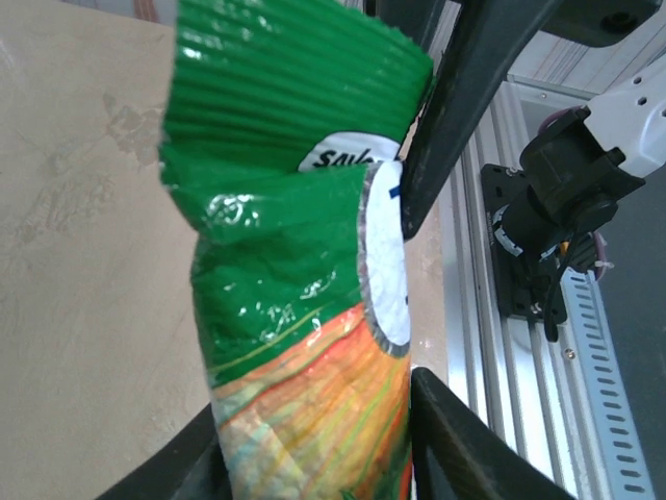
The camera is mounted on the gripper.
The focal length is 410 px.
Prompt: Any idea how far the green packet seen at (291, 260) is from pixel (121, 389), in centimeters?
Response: about 31.8 centimeters

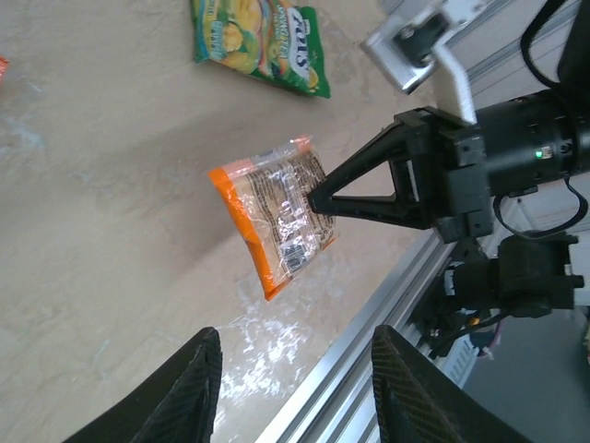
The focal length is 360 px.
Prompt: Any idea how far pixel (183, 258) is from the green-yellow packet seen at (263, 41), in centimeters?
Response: about 24.8 centimeters

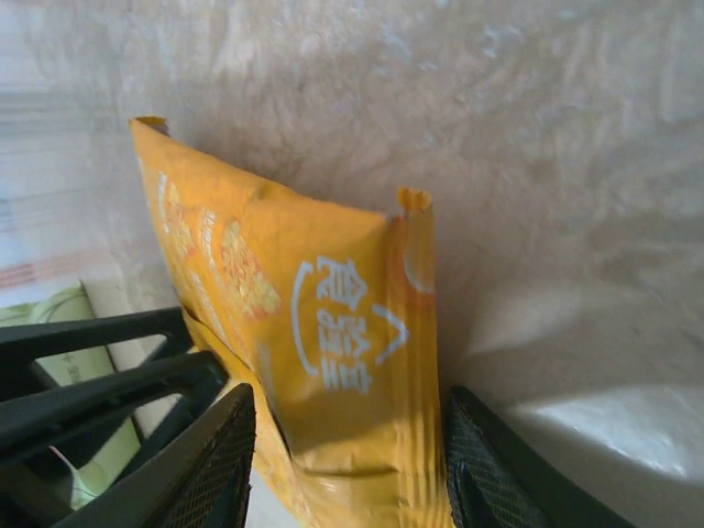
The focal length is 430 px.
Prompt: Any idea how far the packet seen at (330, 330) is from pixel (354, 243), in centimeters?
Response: about 2.0 centimeters

